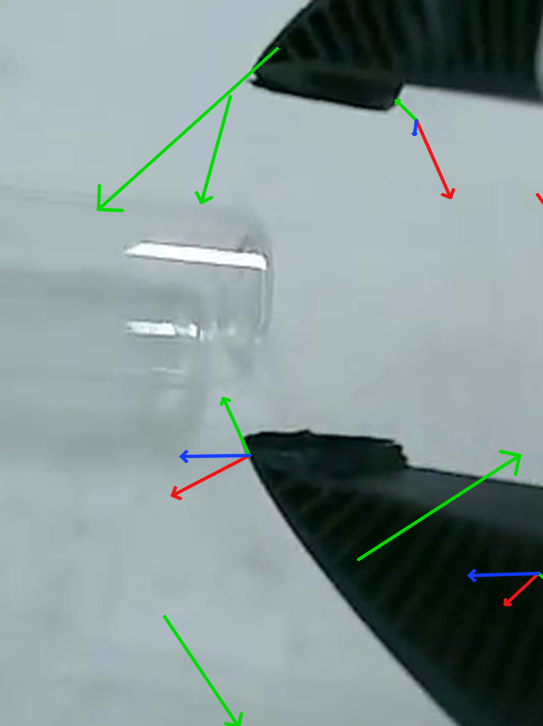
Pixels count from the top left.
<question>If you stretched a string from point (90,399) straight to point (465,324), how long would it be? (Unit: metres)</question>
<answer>0.099</answer>
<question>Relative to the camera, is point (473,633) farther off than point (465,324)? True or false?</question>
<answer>False.</answer>
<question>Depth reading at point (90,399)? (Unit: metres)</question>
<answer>0.209</answer>
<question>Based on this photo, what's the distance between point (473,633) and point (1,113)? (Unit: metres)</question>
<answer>0.176</answer>
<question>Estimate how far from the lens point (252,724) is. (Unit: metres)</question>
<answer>0.200</answer>
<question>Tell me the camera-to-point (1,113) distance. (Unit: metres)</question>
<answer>0.224</answer>
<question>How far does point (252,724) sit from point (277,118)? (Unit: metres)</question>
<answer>0.147</answer>
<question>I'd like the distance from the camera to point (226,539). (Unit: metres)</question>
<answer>0.209</answer>
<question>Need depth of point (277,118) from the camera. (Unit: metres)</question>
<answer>0.251</answer>
